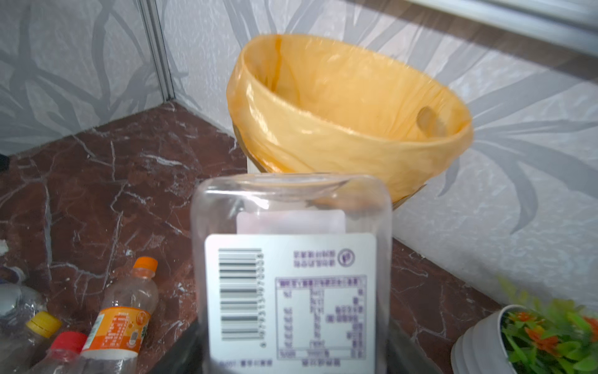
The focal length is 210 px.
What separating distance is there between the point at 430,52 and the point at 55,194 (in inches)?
27.75

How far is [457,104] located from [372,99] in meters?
0.139

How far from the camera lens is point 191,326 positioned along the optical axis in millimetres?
76

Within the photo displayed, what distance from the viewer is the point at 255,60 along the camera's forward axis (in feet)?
0.838

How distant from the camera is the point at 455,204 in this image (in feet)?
1.327

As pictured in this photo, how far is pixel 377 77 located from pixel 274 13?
243 mm

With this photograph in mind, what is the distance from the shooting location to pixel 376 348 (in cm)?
6.6

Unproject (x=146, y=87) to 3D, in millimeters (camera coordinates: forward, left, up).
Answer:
(681, 467, 306)

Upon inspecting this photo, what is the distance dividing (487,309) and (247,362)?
0.553 metres

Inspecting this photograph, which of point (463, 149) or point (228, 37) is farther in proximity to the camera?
point (228, 37)

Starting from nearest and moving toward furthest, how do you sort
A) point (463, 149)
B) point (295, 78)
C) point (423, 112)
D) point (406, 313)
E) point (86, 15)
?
1. point (463, 149)
2. point (423, 112)
3. point (295, 78)
4. point (406, 313)
5. point (86, 15)

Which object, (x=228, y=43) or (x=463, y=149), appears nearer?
(x=463, y=149)

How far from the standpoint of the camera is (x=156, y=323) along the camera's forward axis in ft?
1.000

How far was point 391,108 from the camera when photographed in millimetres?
345

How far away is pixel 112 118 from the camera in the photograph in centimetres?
64.5

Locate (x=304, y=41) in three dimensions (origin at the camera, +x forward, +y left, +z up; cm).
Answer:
(32.3, -2.1, 21.1)

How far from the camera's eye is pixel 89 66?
1.796 feet

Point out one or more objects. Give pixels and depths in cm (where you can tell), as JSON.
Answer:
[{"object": "bin", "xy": [349, 129]}, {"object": "clear plastic bottle", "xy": [291, 259]}, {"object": "plant", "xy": [530, 337], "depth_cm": 24.3}]
